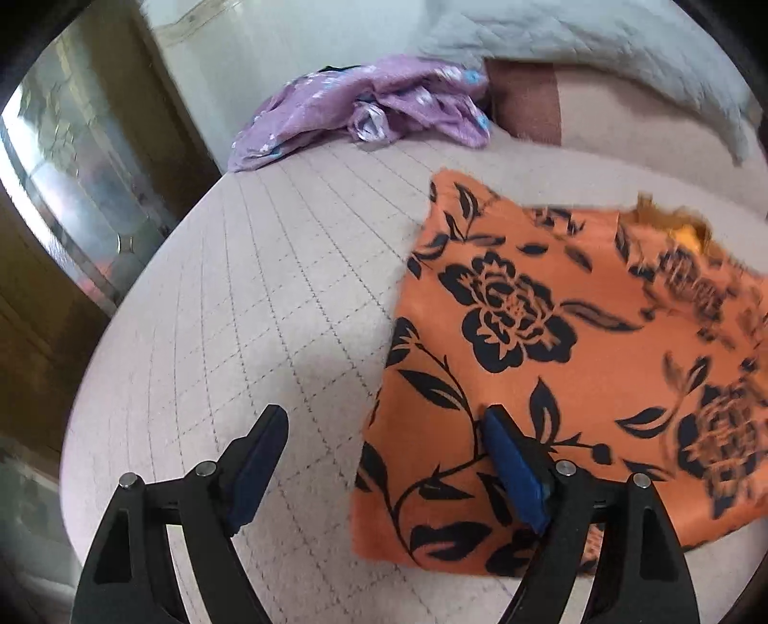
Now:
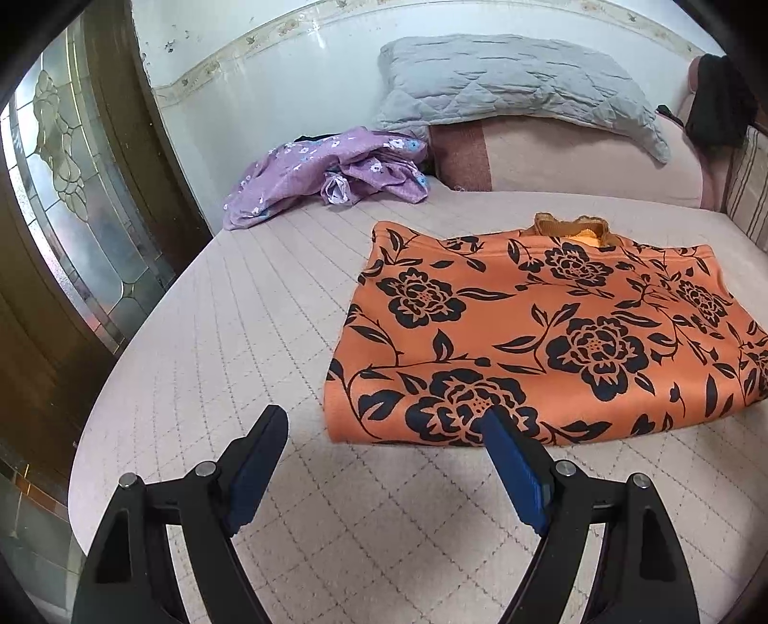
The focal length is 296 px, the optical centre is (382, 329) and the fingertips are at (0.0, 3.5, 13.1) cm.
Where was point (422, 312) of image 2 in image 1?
[512, 338]
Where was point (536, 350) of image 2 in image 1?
[665, 435]
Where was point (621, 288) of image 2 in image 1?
[736, 332]
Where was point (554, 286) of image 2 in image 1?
[679, 318]
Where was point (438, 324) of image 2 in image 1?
[537, 366]
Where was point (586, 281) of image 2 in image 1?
[704, 311]
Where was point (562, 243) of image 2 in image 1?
[676, 245]
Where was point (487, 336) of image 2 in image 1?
[607, 400]
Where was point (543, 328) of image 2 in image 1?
[675, 396]
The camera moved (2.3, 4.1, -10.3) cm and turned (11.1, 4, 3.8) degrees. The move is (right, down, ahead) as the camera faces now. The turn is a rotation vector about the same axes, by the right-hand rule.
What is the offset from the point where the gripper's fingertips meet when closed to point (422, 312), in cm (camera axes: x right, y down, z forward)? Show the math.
Match in image 1: (512, 338)
Lens distortion: small
With the camera's turn undone = (512, 338) rotated by (-11.1, -4, -3.8) degrees = (493, 387)
Disparity in y = 387 - 312 = 75 px
Pixels from centre = 387 - 329 = 58 px
Depth = (focal length * move down - pixels from centre * move ahead) / disparity = (296 * 4.1 - 58 * (-10.3)) / 75 = (1213.6 - (-597.4)) / 75 = 1811 / 75 = 24.1 cm
Right of the camera = (x - centre x) * depth / focal length = (422 - 382) * 24.1 / 296 = 3.3 cm
Down from the camera = (y - centre y) * depth / focal length = (312 - 329) * 24.1 / 296 = -1.4 cm
Offset = (right, down, depth) - fingertips = (3.3, -1.4, 24.1) - (0.0, 3.5, 13.1) = (3.3, -4.9, 11.0) cm
Between the fingers? no
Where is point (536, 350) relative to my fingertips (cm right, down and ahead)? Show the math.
Match in image 1: (665, 435)
Lens distortion: too large to triangulate
Depth ≈ 18.3 cm
Right of the camera ≈ 10.6 cm
Down from the camera ≈ 1.5 cm
Offset = (right, down, depth) - fingertips = (10.6, 1.5, 18.3) - (0.0, 3.5, 13.1) = (10.6, -2.0, 5.2) cm
Between the fingers? no
